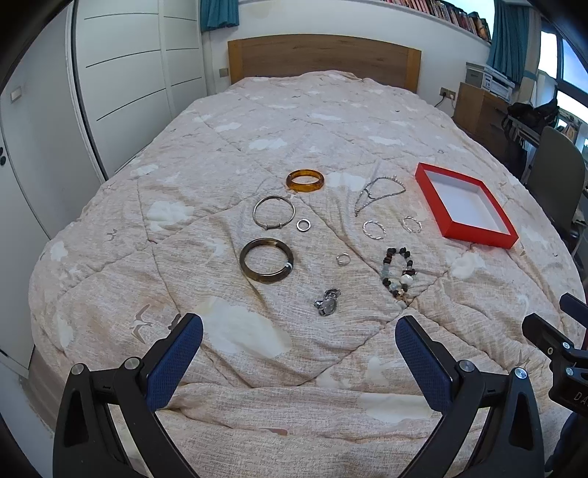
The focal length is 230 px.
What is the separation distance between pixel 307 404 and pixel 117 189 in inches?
25.51

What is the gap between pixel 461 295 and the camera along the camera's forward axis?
26.3 centimetres

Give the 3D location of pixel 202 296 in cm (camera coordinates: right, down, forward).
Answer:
(-12.7, 6.0, 27.5)

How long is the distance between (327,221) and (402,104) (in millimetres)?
1167

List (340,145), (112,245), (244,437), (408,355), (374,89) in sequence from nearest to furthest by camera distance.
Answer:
(408,355)
(244,437)
(112,245)
(340,145)
(374,89)

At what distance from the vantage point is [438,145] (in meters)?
0.665

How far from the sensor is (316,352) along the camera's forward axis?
23.1 centimetres

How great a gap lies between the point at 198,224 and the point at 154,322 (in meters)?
0.180

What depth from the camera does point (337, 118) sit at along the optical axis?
2.504 ft

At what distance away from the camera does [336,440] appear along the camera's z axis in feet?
0.542

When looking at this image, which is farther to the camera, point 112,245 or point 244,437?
point 112,245

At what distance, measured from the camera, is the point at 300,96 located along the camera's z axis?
1018mm

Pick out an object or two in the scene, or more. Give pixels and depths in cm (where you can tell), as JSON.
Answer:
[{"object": "watch", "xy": [327, 303], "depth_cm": 27.9}, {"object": "dark bangle", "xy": [266, 260]}]

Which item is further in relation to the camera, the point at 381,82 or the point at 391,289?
the point at 381,82

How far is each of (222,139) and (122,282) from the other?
52.2 cm

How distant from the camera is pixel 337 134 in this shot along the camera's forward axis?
63.7 centimetres

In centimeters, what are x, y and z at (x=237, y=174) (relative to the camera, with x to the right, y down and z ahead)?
(-13.0, -16.2, 45.1)

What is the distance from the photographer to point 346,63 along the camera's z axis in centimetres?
130.3
